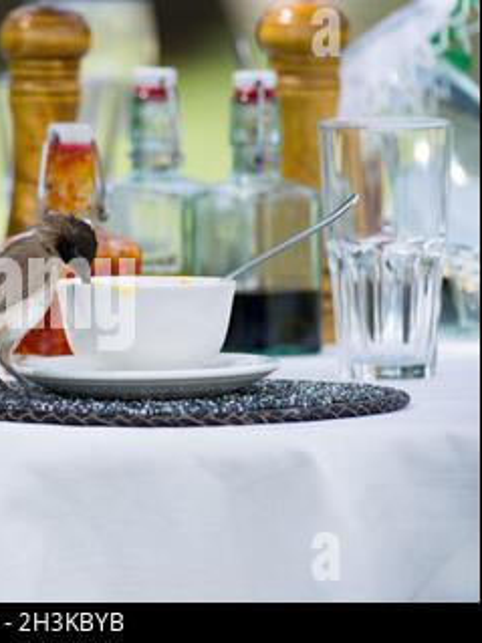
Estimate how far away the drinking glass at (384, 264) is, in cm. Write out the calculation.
Endpoints: (384, 116), (384, 380)
True size ≈ 14.5 cm
Size in pixels = 380 − 116 = 264 px
Focal length ≈ 3080 px
Distance from the camera = focal length × true size / size in pixels = 3080 × 14.5 / 264 = 169.2 cm
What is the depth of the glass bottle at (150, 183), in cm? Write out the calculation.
Endpoints: (169, 67), (146, 273)
True size ≈ 12.6 cm
Size in pixels = √((169 − 146)² + (273 − 67)²) = 207 px
Distance from the camera = focal length × true size / size in pixels = 3080 × 12.6 / 207 = 187.5 cm
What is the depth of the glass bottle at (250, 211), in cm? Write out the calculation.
Endpoints: (257, 70), (257, 352)
True size ≈ 17.1 cm
Size in pixels = 352 − 70 = 282 px
Distance from the camera = focal length × true size / size in pixels = 3080 × 17.1 / 282 = 186.8 cm
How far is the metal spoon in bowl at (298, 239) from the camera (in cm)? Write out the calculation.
Endpoints: (230, 280), (358, 198)
True size ≈ 8.1 cm
Size in pixels = √((358 − 230)² + (280 − 198)²) = 152 px
Distance from the camera = focal length × true size / size in pixels = 3080 × 8.1 / 152 = 164.1 cm
